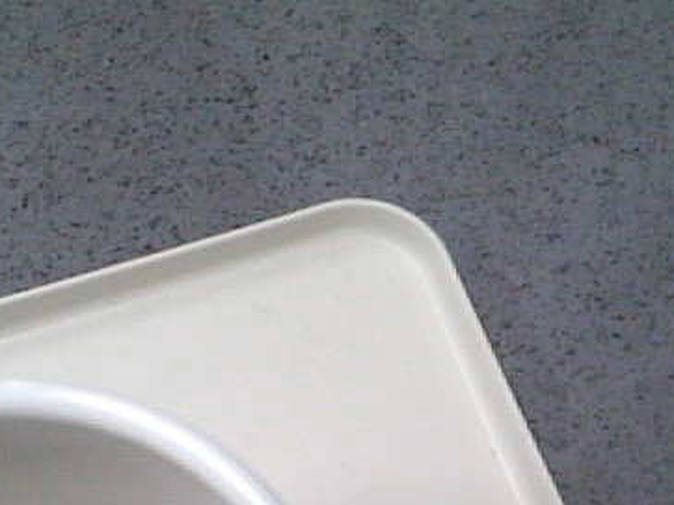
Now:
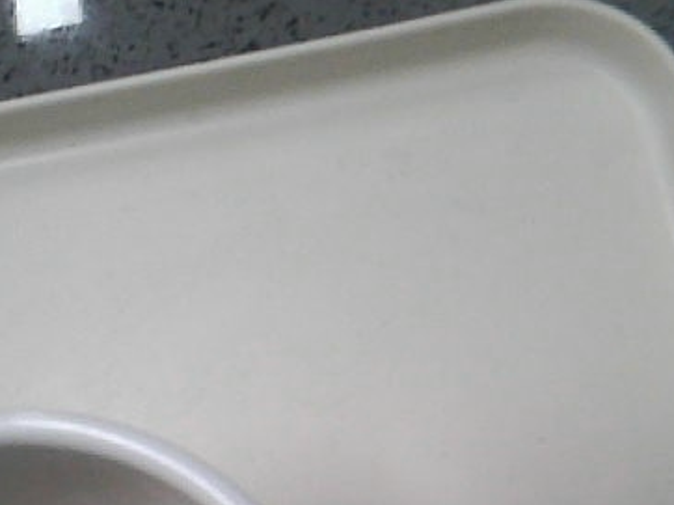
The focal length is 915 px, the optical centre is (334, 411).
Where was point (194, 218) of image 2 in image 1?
[121, 372]
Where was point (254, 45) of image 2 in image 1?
[149, 247]
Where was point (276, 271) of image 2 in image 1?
[184, 401]
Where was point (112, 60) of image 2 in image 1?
[47, 267]
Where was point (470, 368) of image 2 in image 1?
[327, 451]
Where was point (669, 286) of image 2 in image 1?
[452, 380]
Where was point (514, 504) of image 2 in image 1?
out of view
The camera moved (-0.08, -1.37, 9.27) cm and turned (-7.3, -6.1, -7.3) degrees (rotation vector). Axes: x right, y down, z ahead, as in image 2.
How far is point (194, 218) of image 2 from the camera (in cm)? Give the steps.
Same point in image 1: (121, 372)
Lens distortion: small
With the camera's turn undone = (121, 372) rotated by (7.3, 6.1, 7.3) degrees = (233, 235)
Disparity in x = 233 - 194 = 39 px
Pixels from centre = 233 - 334 = -101 px
Depth = (focal length · move right - pixels from centre · move ahead) / disparity = (915 · (-0.08) - (-101) · 9.27) / 39 = (-73.2 - (-936.27)) / 39 = 863.07 / 39 = 22.1 cm
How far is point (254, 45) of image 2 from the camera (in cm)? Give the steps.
Same point in image 1: (149, 247)
Lens distortion: small
With the camera's turn undone = (149, 247) rotated by (7.3, 6.1, 7.3) degrees = (274, 110)
Disparity in y = 110 - 45 = 65 px
Pixels from centre = 110 - 411 = -301 px
Depth = (focal length · move down - pixels from centre · move ahead) / disparity = (915 · (-1.37) - (-301) · 9.27) / 65 = (-1253.55 - (-2790.27)) / 65 = 1536.72 / 65 = 23.6 cm
